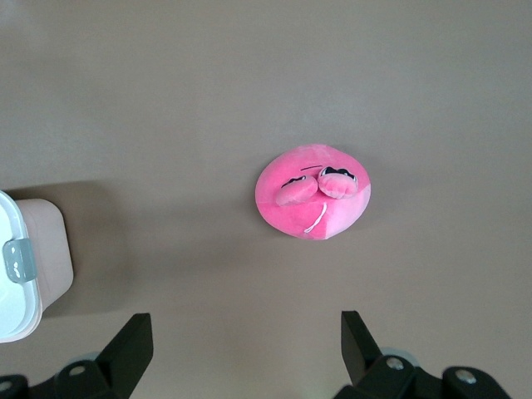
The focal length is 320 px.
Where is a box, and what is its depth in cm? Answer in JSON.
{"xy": [26, 273], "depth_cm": 48.3}
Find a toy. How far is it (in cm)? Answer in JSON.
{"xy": [312, 190], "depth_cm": 43.2}
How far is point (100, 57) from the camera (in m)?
0.580
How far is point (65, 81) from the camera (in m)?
0.588
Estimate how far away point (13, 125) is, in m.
0.601
